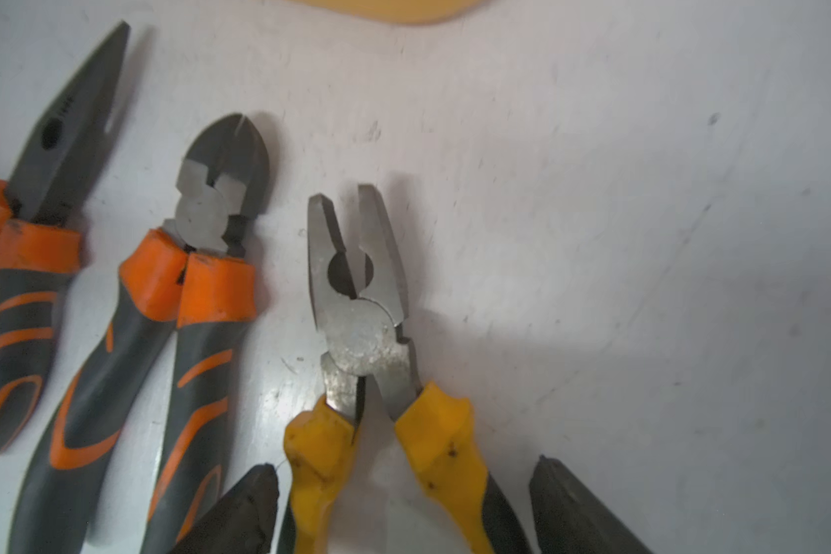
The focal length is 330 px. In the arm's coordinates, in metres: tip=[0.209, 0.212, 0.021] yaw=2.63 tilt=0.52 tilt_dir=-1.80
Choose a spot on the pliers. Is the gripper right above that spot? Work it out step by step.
Pliers: pixel (360, 319)
Where the gripper would land: (396, 451)
Offset right in the picture ~ -0.009 m
Offset up in the picture ~ 0.041 m
Picture right, in the arm's axes = (cos(yaw), sin(yaw)) = (cos(2.63), sin(2.63)) = (-0.872, 0.490)
Picture up, in the arm's axes = (-sin(yaw), cos(yaw)) = (-0.490, -0.872)
Move = offset right * picture right + offset up * picture up = -0.009 * (-0.872, 0.490) + 0.041 * (-0.490, -0.872) = (-0.012, -0.040) m
Target = tip + move = (0.209, 0.212) + (-0.012, -0.040) = (0.197, 0.172) m
Length of the move = sqrt((-0.012)**2 + (-0.040)**2) = 0.042 m
Lined up (within 0.02 m)? 0.042 >= 0.02, so no
